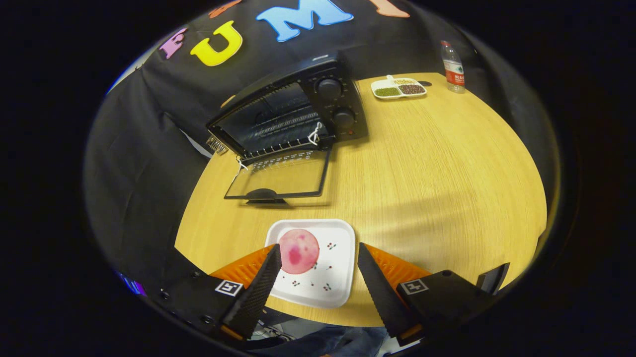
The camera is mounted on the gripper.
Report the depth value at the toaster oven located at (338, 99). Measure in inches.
8.6
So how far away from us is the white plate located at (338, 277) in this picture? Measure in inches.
6.7
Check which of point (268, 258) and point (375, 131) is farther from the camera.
point (375, 131)
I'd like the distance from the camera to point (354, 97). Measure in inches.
8.4
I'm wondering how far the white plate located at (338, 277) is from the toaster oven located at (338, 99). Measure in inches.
11.6
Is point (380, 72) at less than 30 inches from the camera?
yes
